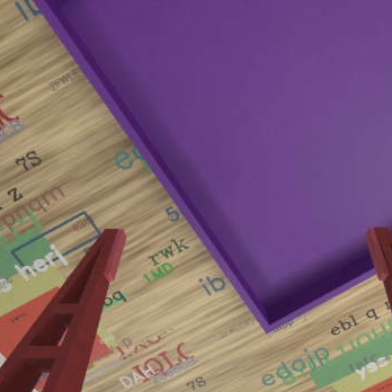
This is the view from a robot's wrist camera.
As far as I can tell, the tray seen at (340, 74) is 15.9 cm from the camera.
Measured from the camera, pixel (228, 128) is 17.2 cm away.
Between pixel (189, 168) and pixel (346, 315), the one closer to the camera is pixel (189, 168).
The distance between the lens and pixel (168, 266) is 20.4 cm.
